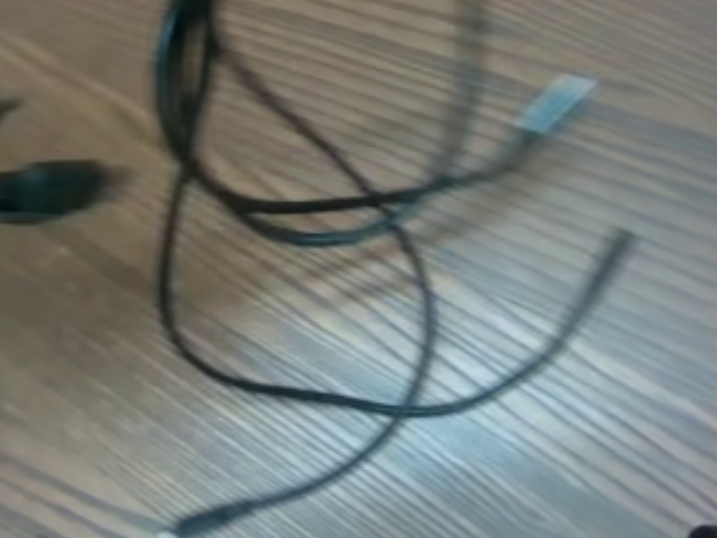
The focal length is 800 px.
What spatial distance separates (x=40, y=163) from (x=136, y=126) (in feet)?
0.176

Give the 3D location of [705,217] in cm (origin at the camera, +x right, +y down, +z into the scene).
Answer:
(15.0, -2.2, 36.0)

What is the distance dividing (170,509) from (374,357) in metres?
0.114

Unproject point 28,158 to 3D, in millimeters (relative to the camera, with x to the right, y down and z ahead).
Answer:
(-171, -57, 399)

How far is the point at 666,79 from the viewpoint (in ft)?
1.237

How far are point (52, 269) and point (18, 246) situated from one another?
0.023 m

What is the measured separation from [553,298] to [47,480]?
0.801 ft

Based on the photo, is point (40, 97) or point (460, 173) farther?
point (40, 97)

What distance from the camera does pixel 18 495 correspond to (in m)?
0.358

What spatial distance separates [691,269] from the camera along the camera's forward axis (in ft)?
1.167

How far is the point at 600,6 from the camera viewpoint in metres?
0.389

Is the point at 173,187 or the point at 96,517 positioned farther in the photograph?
the point at 173,187

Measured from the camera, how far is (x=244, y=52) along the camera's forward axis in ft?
1.317

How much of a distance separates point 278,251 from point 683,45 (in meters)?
0.210

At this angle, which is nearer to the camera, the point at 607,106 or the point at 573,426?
the point at 573,426

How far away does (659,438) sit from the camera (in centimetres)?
34.0

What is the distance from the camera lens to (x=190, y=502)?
0.350 m

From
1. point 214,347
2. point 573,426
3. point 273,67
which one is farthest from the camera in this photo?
point 273,67

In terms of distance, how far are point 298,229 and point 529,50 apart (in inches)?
5.47

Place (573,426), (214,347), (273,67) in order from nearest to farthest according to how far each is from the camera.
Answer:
(573,426)
(214,347)
(273,67)

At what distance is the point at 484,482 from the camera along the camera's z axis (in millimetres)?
342

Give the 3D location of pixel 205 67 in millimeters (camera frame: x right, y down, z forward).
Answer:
(-79, -103, 402)

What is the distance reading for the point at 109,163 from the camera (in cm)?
39.4
